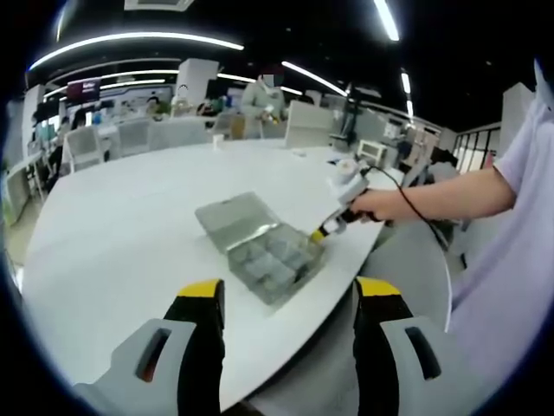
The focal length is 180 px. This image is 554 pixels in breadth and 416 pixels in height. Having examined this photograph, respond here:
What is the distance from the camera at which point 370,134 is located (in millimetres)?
4970

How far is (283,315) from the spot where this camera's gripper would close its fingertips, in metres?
0.194

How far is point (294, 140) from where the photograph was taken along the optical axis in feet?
4.510

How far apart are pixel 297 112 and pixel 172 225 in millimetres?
1179

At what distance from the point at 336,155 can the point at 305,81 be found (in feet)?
15.193

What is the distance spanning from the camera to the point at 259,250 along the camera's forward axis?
331 millimetres

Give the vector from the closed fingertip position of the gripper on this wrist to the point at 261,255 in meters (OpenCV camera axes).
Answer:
(-0.038, 0.046, 0.197)

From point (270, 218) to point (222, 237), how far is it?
12.9 cm

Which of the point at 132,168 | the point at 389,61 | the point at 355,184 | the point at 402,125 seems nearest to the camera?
the point at 355,184

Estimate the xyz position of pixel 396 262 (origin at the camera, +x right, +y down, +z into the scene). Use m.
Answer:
(0.233, 0.126, 0.319)

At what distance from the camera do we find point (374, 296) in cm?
7.9

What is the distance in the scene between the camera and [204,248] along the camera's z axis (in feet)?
1.196

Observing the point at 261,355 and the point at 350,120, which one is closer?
the point at 261,355

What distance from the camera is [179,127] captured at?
3.367 feet

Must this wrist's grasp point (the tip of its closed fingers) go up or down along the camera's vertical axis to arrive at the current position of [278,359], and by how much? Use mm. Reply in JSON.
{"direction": "down", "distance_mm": 173}

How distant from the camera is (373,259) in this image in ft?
1.312

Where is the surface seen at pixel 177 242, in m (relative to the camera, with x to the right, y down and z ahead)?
(-0.243, 0.091, 0.358)

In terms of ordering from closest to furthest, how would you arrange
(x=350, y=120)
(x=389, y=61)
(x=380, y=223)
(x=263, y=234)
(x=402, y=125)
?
(x=263, y=234)
(x=380, y=223)
(x=350, y=120)
(x=389, y=61)
(x=402, y=125)

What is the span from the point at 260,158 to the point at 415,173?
1117mm

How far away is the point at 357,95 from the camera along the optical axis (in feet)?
6.618

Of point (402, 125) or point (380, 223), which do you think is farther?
point (402, 125)

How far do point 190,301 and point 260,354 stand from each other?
206mm

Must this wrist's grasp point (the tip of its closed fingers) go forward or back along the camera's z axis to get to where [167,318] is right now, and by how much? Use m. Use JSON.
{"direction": "back", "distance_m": 0.067}

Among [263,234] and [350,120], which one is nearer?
[263,234]

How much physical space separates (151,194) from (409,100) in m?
6.160

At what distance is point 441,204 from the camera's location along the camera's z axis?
23.4cm

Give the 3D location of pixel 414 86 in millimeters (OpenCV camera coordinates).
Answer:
(3451, -3070, 3246)
